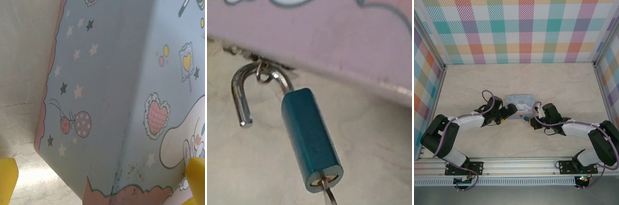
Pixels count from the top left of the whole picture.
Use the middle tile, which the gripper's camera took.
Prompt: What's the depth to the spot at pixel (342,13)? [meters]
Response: 0.067 m

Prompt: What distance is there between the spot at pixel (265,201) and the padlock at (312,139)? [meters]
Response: 0.087 m

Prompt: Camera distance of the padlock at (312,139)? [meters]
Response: 0.092 m

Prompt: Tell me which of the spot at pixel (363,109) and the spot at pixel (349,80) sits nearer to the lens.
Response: the spot at pixel (349,80)

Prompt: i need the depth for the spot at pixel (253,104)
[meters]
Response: 0.185 m

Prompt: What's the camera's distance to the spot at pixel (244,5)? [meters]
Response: 0.084 m

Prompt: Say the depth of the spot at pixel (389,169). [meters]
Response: 0.131 m

